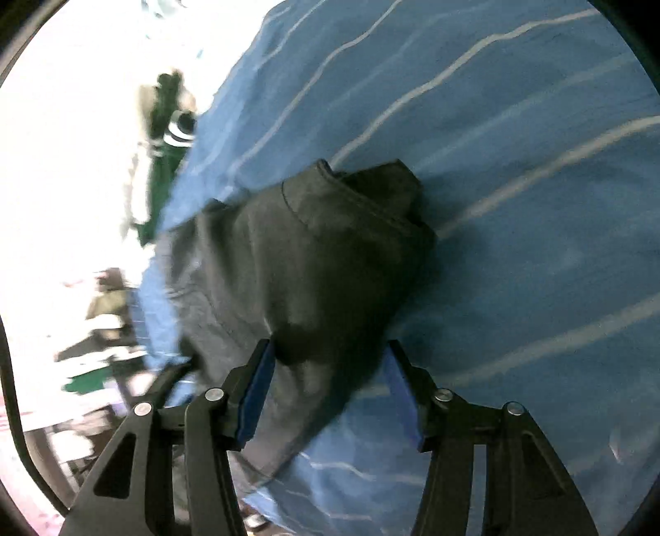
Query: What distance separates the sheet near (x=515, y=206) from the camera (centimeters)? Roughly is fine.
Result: 10 cm.
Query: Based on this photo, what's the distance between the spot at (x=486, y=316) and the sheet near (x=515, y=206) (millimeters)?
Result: 63 mm.
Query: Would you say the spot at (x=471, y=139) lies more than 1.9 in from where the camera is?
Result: Yep.
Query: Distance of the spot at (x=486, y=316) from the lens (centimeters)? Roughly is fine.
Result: 12 cm.
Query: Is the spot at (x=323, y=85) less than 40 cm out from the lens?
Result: Yep.
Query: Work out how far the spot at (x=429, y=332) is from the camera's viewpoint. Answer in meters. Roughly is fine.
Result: 0.15 m.
